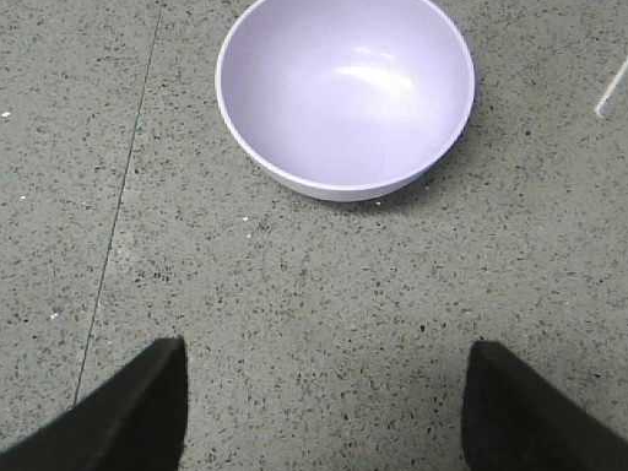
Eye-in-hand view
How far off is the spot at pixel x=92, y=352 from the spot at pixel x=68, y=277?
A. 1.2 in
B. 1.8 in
B

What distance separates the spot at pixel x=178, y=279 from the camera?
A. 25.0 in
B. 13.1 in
B

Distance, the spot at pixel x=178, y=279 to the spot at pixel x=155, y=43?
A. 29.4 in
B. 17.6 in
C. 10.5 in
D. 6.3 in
D

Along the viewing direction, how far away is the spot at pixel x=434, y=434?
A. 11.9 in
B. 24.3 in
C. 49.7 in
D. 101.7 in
A

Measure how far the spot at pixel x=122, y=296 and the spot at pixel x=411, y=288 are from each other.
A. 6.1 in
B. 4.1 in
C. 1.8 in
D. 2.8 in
A

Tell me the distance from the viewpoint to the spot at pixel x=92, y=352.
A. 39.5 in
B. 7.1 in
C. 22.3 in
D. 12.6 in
D

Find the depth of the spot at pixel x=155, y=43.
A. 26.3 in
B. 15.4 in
B

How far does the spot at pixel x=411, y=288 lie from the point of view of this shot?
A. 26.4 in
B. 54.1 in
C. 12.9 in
C

